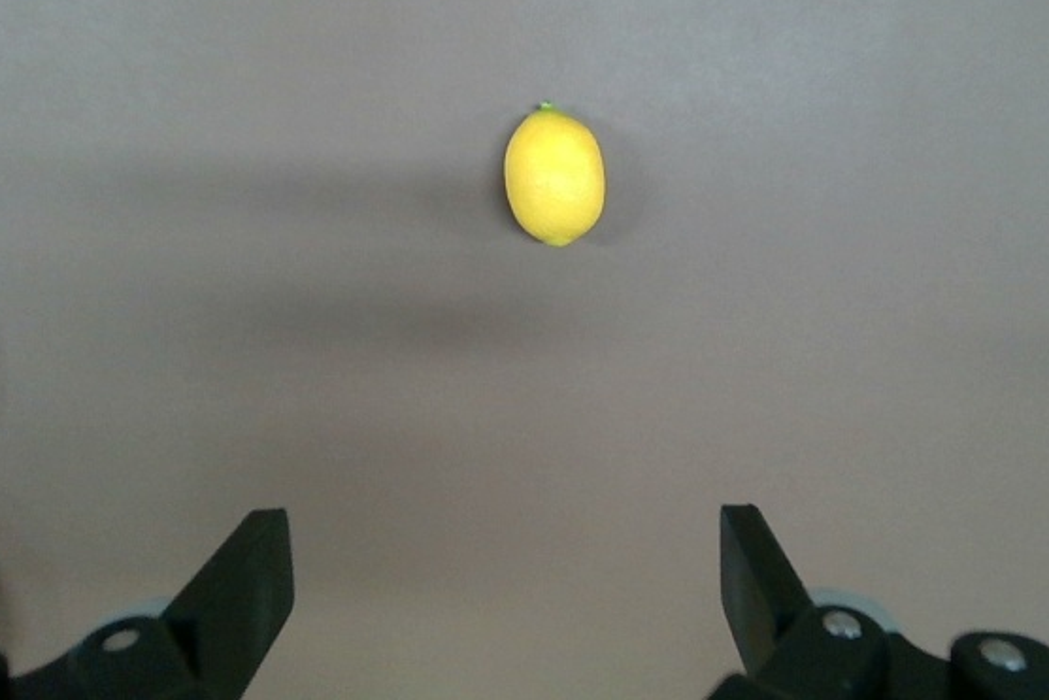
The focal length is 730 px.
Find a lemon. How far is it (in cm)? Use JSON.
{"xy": [553, 157], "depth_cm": 45.4}
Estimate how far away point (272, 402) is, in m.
0.55
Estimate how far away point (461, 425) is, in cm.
54.9
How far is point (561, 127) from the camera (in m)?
0.46
